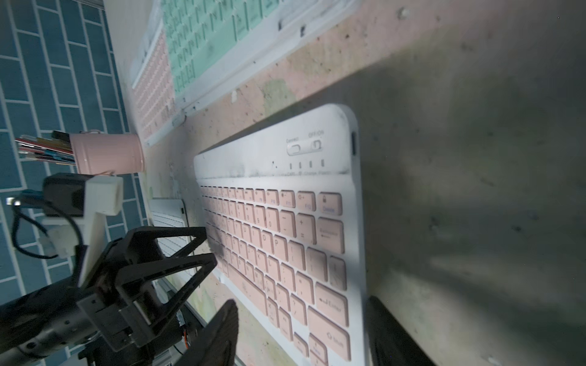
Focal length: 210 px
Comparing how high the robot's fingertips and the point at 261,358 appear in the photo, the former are higher.
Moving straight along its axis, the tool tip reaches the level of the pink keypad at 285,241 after 43 millimetres.
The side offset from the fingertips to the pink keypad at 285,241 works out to 7 millimetres to the left.
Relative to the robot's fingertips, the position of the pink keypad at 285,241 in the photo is higher.
